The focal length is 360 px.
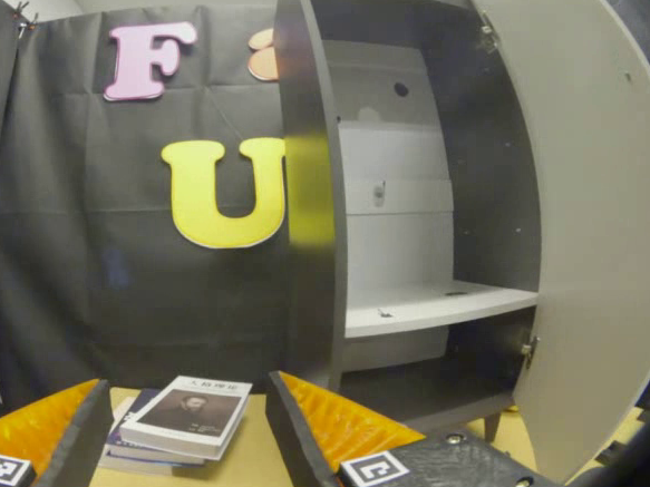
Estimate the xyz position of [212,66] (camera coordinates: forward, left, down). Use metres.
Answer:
(0.968, 0.318, -0.646)

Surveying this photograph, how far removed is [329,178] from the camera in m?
0.457

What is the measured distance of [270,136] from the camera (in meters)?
0.991

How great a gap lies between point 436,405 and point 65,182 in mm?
1113

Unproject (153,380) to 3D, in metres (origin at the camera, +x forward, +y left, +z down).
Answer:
(0.877, 0.455, 0.469)

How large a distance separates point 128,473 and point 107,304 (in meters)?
0.549

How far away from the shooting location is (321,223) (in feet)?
1.659

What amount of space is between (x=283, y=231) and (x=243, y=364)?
0.441 meters

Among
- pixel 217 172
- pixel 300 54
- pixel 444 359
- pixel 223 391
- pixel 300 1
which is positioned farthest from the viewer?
pixel 217 172

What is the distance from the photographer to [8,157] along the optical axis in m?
0.707

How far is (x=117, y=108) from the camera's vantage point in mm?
860

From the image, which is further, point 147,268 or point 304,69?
point 147,268

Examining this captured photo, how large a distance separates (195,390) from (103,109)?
939mm

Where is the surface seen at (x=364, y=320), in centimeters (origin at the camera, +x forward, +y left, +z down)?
(50.9, -6.2, 12.4)

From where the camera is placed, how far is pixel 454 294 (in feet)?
2.215

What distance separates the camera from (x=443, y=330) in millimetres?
848

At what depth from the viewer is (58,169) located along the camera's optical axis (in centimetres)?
78.1

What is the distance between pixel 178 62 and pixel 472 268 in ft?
3.524

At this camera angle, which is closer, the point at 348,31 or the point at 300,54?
the point at 300,54

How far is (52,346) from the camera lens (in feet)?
2.534

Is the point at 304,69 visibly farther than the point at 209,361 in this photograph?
No

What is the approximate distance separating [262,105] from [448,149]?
0.567m

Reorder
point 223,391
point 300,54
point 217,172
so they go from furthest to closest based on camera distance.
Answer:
1. point 217,172
2. point 223,391
3. point 300,54
